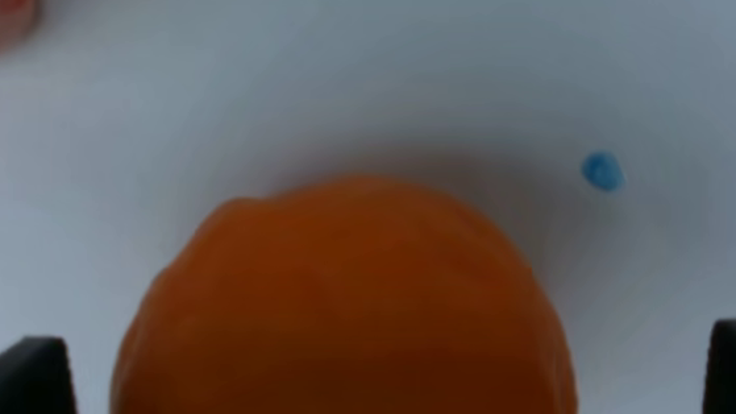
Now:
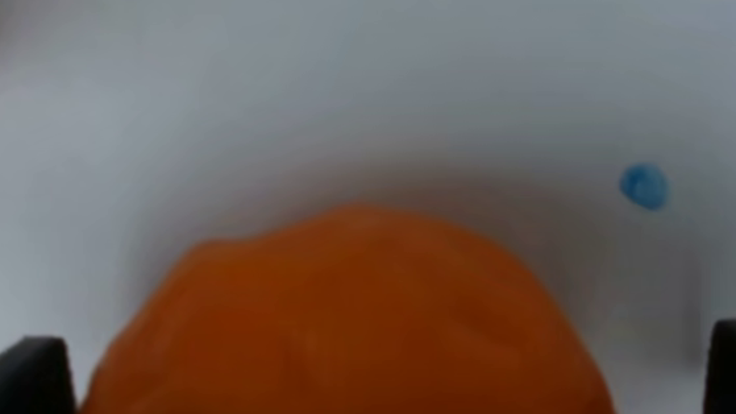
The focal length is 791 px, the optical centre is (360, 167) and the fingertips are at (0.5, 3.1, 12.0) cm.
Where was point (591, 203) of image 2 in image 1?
[557, 183]
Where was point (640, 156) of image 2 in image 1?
[600, 146]
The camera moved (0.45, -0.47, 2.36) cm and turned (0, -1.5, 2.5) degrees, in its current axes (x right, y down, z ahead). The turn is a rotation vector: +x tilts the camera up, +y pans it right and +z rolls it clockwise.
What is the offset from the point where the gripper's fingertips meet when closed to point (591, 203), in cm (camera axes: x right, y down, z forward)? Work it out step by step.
Match in image 1: (557, 183)
Lens distortion: small
With the camera's turn undone = (557, 183) rotated by (0, 1.5, -2.5) degrees = (580, 174)
Parallax in y = 174 - 203 = -29 px
Pixels from centre = 174 - 167 = 7 px
Depth = (focal length * move down - pixels from centre * move ahead) / parallax = (791 * (-0.47) - 7 * 2.36) / (-29) = (-371.77 - 16.52) / (-29) = -388.29 / (-29) = 13.4 cm
Right of the camera = (x - centre x) * depth / focal length = (591 - 360) * 13.4 / 791 = 3.9 cm
Down from the camera = (y - centre y) * depth / focal length = (203 - 167) * 13.4 / 791 = 0.6 cm
Offset = (right, down, depth) - fingertips = (3.9, 0.6, 13.4) - (0.5, 3.1, 12.0) = (3.4, -2.5, 1.4) cm
Between the fingers? no
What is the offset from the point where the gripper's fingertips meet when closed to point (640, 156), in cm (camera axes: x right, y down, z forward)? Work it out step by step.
Match in image 1: (600, 146)
Lens distortion: small
With the camera's turn undone = (600, 146) rotated by (0, 1.5, -2.5) degrees = (622, 135)
Parallax in y = 135 - 156 = -21 px
Pixels from centre = 135 - 167 = -32 px
Depth = (focal length * move down - pixels from centre * move ahead) / parallax = (791 * (-0.47) - (-32) * 2.36) / (-21) = (-371.77 - (-75.52)) / (-21) = -296.25 / (-21) = 14.1 cm
Right of the camera = (x - centre x) * depth / focal length = (640 - 360) * 14.1 / 791 = 5.0 cm
Down from the camera = (y - centre y) * depth / focal length = (156 - 167) * 14.1 / 791 = -0.2 cm
Offset = (right, down, depth) - fingertips = (5.0, -0.2, 14.1) - (0.5, 3.1, 12.0) = (4.5, -3.3, 2.1) cm
Between the fingers? no
